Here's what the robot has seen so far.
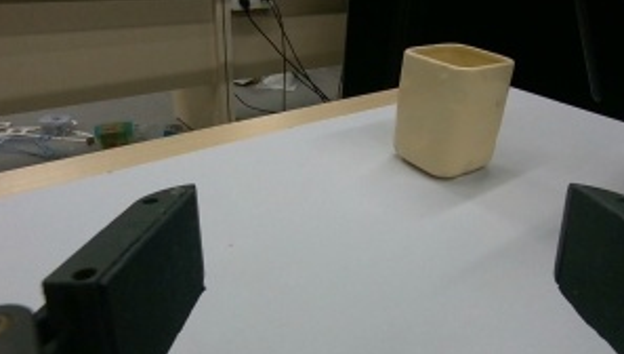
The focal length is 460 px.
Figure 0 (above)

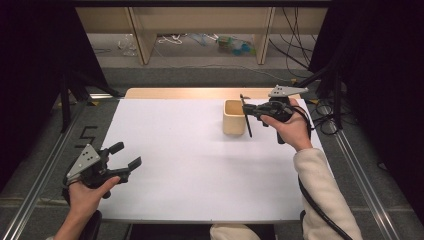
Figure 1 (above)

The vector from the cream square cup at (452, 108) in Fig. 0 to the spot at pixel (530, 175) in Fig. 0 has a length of 14 centimeters.
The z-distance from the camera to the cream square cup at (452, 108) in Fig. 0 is 41 centimeters.
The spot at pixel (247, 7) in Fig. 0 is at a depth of 159 centimeters.
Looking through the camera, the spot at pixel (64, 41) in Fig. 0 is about 144 centimeters away.
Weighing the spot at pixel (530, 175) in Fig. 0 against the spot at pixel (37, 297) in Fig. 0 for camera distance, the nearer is the spot at pixel (37, 297) in Fig. 0.
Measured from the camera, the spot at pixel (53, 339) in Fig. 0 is 7 centimeters away.
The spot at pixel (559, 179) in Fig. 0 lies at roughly 47 centimeters from the camera.
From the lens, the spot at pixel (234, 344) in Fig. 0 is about 26 centimeters away.
